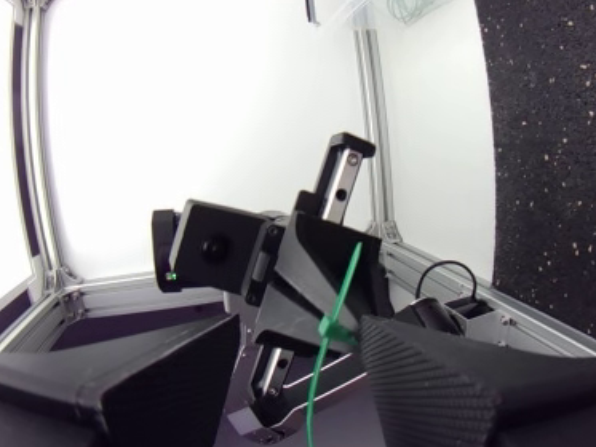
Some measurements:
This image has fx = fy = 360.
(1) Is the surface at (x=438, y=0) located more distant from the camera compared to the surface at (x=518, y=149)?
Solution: Yep
